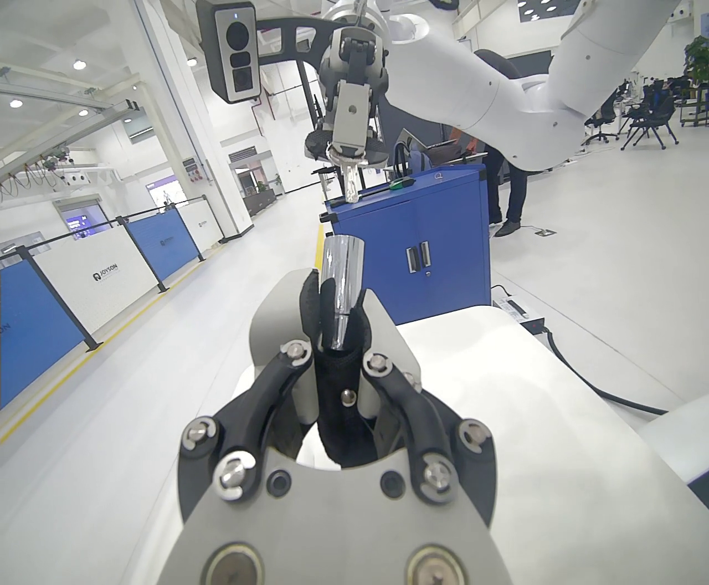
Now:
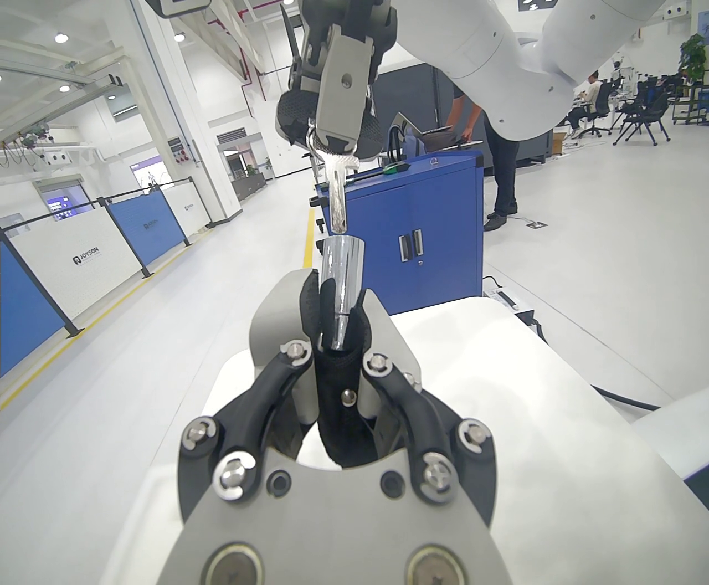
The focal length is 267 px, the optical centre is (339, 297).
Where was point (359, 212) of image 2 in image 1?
[367, 226]
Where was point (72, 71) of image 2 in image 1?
[90, 97]
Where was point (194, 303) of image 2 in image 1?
[208, 316]
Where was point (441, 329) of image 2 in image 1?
[448, 337]
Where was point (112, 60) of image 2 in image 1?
[128, 86]
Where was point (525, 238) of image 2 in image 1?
[534, 246]
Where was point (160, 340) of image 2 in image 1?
[176, 352]
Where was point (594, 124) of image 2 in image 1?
[600, 130]
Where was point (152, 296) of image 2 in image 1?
[168, 310]
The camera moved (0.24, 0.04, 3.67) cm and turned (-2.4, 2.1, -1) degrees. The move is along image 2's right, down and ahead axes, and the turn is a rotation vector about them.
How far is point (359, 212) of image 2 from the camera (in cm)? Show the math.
Same point in image 1: (367, 226)
Lens distortion: small
With the camera's turn undone = (367, 226) rotated by (2.4, -2.1, 1) degrees = (359, 215)
Shift in y = 215 - 212 = 3 px, too small to triangulate
Depth by eye ≈ 100.7 cm
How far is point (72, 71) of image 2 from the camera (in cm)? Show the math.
Same point in image 1: (90, 97)
Lens distortion: too large to triangulate
Depth by eye ≈ 371.3 cm
